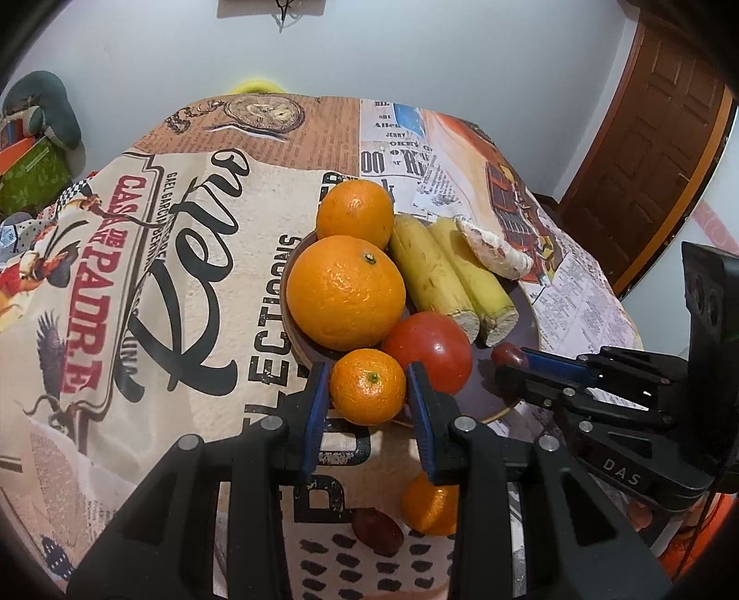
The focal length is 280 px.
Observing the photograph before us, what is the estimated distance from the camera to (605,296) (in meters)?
0.28

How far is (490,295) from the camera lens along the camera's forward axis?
0.18 m

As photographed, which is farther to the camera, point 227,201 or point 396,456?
point 227,201

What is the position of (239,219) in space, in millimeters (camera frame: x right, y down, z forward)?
(-118, -70, 230)

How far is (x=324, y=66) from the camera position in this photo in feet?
2.80

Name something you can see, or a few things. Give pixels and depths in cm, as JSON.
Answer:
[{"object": "tomato", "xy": [428, 350], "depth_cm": 13.4}, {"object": "small mandarin", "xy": [368, 385], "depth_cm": 10.7}, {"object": "printed tablecloth", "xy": [194, 295], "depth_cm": 17.1}, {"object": "date", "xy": [378, 530], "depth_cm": 9.9}]

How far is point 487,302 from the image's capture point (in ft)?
0.60

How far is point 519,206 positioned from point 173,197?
0.45 metres

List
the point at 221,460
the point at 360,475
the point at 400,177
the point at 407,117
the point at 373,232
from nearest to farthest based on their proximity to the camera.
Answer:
1. the point at 221,460
2. the point at 360,475
3. the point at 373,232
4. the point at 400,177
5. the point at 407,117

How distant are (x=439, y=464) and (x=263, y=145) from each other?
1.212 ft

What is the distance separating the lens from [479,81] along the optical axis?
1018 millimetres

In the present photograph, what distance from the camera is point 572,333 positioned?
0.740ft

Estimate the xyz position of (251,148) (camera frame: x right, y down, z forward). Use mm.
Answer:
(-146, -182, 291)

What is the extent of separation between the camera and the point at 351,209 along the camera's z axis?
178mm

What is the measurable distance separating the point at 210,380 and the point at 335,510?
0.10 m

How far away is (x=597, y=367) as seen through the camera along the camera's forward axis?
132 millimetres

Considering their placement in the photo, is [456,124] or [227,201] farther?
[456,124]

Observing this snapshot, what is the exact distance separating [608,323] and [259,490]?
36.5 cm
